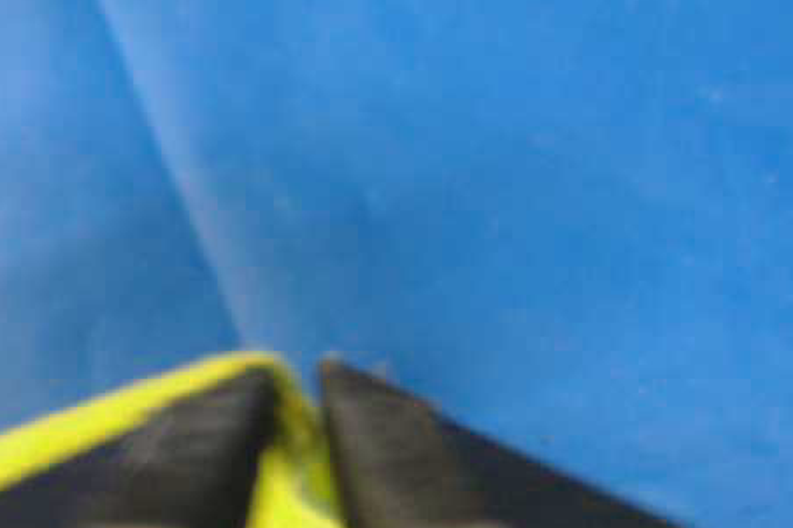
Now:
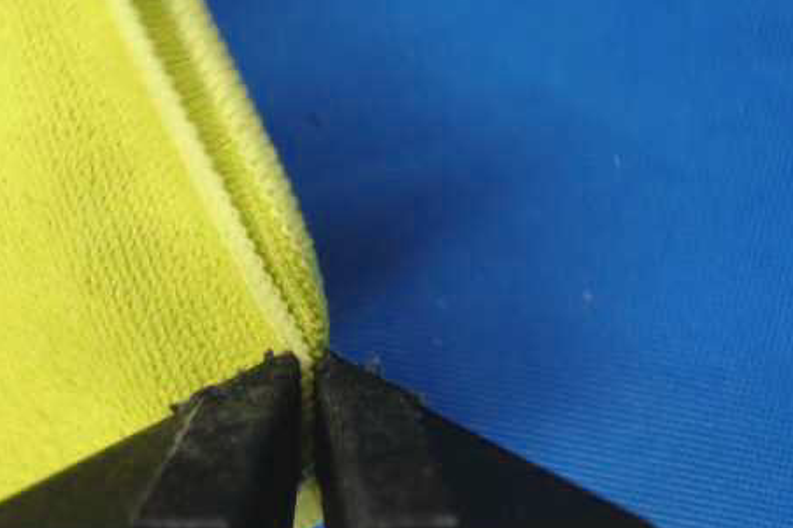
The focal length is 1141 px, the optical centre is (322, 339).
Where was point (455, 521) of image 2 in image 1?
on the gripper
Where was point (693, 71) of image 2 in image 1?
out of view
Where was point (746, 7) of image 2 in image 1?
out of view
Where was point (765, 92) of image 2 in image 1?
out of view
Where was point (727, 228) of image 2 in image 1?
out of view
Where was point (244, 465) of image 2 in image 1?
on the gripper
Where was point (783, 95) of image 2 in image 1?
out of view
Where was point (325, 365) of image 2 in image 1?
on the gripper
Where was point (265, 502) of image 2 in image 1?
on the gripper
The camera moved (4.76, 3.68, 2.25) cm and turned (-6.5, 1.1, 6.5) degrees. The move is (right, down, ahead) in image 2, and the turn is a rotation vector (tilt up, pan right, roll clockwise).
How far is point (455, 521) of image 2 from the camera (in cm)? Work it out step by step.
Same point in image 1: it moves with the camera, so can't triangulate
Depth by eye ~ 8.9 cm
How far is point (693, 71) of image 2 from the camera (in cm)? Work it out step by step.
Same point in image 1: out of view, so can't triangulate
Depth by eye ~ 22.2 cm
